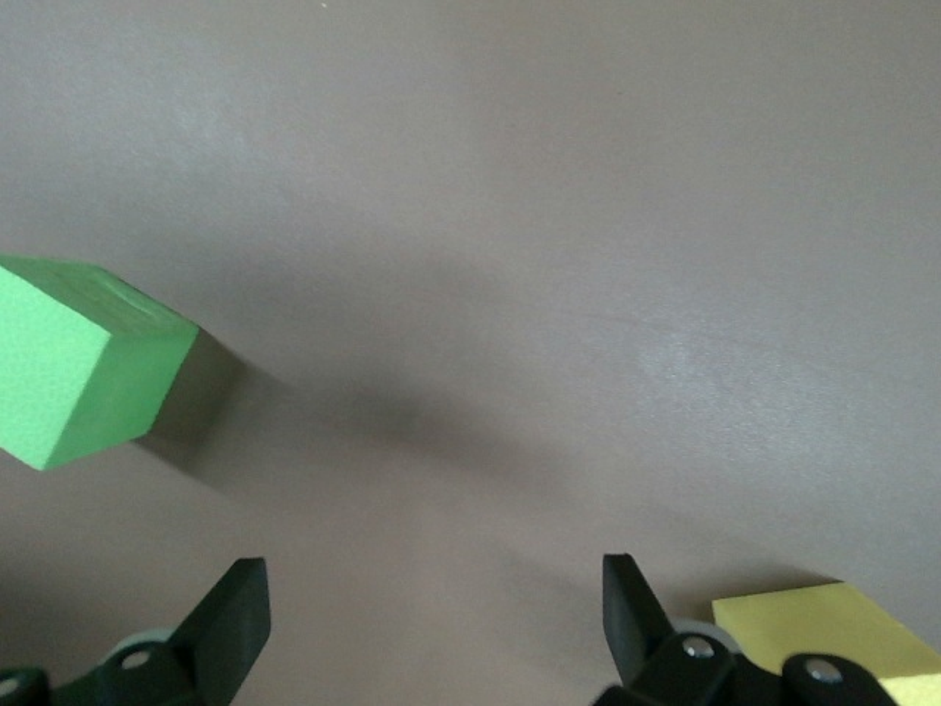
Of the green block seen at (x=93, y=353) or the yellow block seen at (x=831, y=618), which would a right-moving sweep hit last?
Answer: the yellow block
Reading the picture like a line of English text, which of the green block seen at (x=93, y=353) or the yellow block seen at (x=831, y=618) would you reach last?
Answer: the yellow block
Sorting by position in the frame with the highest in the image listed first, which of the yellow block seen at (x=831, y=618) or the green block seen at (x=93, y=353) comes first?
Answer: the green block
If you swept your eyes down from the top edge of the picture, which of the green block seen at (x=93, y=353) or the yellow block seen at (x=831, y=618) would you come to first?
Answer: the green block
